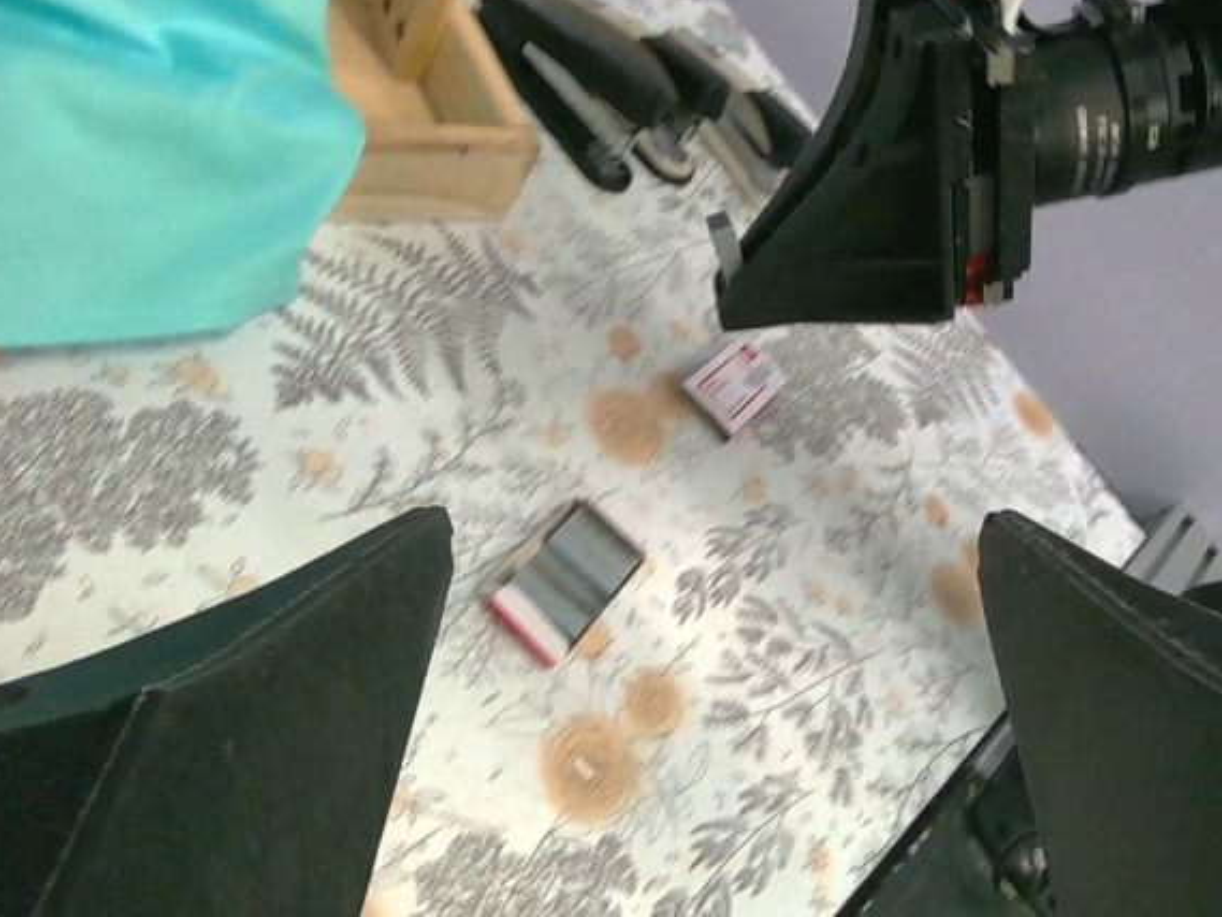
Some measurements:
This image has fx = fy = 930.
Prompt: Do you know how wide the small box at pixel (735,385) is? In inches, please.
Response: about 1.5 in

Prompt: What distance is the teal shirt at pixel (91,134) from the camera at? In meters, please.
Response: about 0.332 m

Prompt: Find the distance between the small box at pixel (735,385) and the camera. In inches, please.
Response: about 20.3 in

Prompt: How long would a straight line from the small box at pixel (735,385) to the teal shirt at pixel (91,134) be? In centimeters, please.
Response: about 31.1 cm

